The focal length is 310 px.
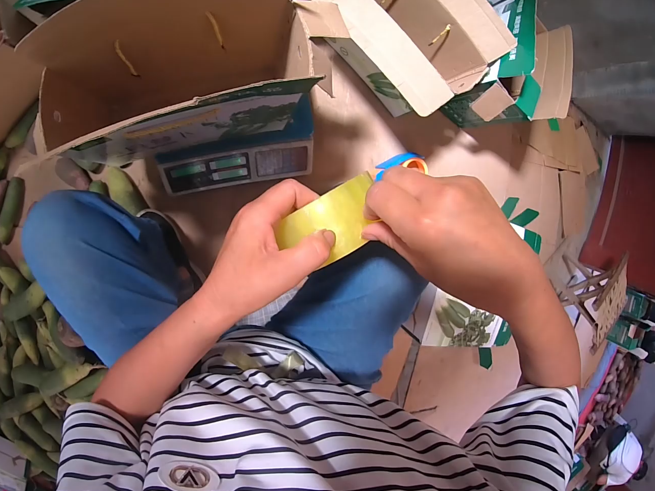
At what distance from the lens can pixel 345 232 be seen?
238 millimetres

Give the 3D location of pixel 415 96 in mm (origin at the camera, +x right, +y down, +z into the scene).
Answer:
(160, -258, 486)

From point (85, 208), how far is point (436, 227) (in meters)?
0.37

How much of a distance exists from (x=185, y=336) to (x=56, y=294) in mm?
205

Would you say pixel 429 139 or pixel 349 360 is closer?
pixel 349 360

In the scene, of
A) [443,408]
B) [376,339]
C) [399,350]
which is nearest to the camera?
[376,339]

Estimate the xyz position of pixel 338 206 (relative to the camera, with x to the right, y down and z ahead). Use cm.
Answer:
(0.9, -2.9, 23.5)

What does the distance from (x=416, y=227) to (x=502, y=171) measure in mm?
879

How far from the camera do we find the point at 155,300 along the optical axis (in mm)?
356

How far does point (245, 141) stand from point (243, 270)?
1.499 feet

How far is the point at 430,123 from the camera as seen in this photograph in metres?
0.77

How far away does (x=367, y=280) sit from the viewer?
33.4 cm

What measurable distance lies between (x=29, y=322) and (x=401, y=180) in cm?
94.2

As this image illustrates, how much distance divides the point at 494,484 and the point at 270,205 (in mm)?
281

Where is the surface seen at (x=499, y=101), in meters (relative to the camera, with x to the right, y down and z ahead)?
(0.375, -0.307, 0.540)

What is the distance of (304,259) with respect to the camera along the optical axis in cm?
20.3

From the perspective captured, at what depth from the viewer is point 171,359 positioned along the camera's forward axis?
21.8 centimetres

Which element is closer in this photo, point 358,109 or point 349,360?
point 349,360

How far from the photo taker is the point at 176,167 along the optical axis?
1.903ft

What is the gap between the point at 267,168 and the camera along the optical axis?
663mm

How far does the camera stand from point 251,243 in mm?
207

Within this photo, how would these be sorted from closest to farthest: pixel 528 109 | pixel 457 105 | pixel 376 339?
pixel 376 339 → pixel 528 109 → pixel 457 105

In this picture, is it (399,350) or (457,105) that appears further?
(399,350)
